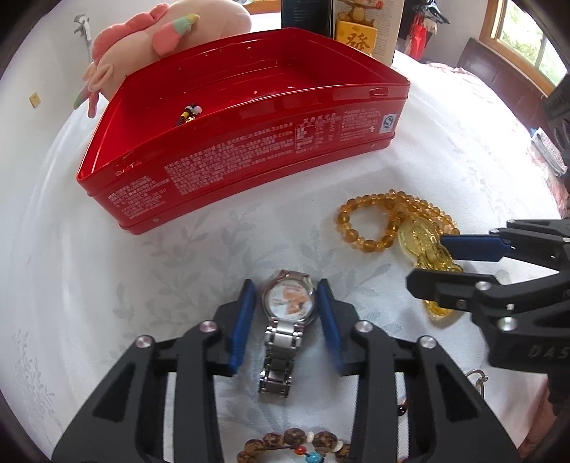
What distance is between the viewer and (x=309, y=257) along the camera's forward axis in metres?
0.13

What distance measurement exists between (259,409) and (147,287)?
0.10 m

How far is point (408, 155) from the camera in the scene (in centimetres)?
17.1

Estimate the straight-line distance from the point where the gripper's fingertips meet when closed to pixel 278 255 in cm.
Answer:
2.2

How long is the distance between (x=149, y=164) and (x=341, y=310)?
126 millimetres

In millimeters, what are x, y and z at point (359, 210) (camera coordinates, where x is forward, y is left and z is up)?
(146, -51, 17)

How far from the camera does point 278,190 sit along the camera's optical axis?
155 mm

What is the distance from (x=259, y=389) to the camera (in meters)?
0.09

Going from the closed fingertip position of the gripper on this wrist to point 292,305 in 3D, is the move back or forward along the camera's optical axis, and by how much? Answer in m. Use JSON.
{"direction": "back", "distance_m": 0.019}

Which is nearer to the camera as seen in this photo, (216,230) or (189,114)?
(216,230)

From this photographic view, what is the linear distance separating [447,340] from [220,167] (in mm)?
185

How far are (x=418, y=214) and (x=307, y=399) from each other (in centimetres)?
14.3

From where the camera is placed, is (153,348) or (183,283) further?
(183,283)

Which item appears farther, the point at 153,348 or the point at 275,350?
the point at 275,350

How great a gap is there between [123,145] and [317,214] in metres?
0.20

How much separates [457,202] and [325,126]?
0.439 feet

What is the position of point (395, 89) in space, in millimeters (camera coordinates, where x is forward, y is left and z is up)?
(119, -79, 105)

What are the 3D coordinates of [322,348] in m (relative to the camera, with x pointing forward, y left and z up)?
(0.107, -0.020, -0.063)

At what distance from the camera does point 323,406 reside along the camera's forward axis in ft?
0.30

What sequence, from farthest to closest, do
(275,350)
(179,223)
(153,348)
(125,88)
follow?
(125,88) → (179,223) → (275,350) → (153,348)

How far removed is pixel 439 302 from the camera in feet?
0.28

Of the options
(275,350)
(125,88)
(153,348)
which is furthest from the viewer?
(125,88)

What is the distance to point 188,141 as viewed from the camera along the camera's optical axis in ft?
0.34

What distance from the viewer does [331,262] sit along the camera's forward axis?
0.427ft

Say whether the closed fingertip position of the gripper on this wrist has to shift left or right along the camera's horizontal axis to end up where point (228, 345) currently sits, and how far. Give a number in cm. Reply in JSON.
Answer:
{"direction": "left", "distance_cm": 2.1}

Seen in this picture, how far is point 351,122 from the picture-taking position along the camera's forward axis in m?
0.14

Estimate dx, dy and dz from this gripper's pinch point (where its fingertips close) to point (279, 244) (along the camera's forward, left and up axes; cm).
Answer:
(0.6, 0.4, 2.8)
